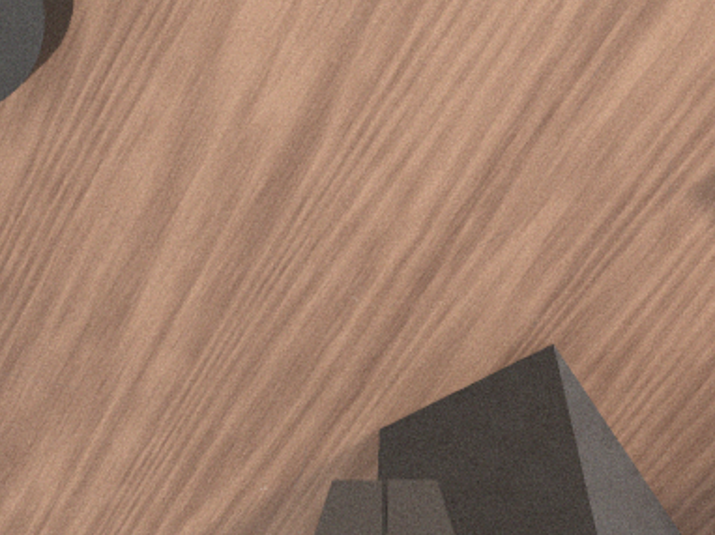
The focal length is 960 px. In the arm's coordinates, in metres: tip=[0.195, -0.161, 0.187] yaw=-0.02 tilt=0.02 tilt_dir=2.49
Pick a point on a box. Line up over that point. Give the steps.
Box: pixel (543, 500)
Spot straight below the gripper: (394, 189)
Offset right in the image ≈ 0.033 m
Offset up in the image ≈ -0.048 m
Image right, in the arm's axes = (cos(yaw), sin(yaw)) = (cos(-0.02), sin(-0.02)) = (1.000, -0.020)
Image up, in the arm's axes = (-sin(yaw), cos(yaw)) = (0.020, 1.000)
Move = offset right · image right + offset up · image up = 0.033 · (1.000, -0.020) + (-0.048) · (0.020, 1.000) = (0.032, -0.049) m
New position = tip + move = (0.195, -0.161) + (0.032, -0.049) = (0.227, -0.210) m
Length of the move = √(0.032² + (-0.049)²) = 0.059 m
Lined up to begin with (within 0.02 m)? 0.059 ≥ 0.02, so no
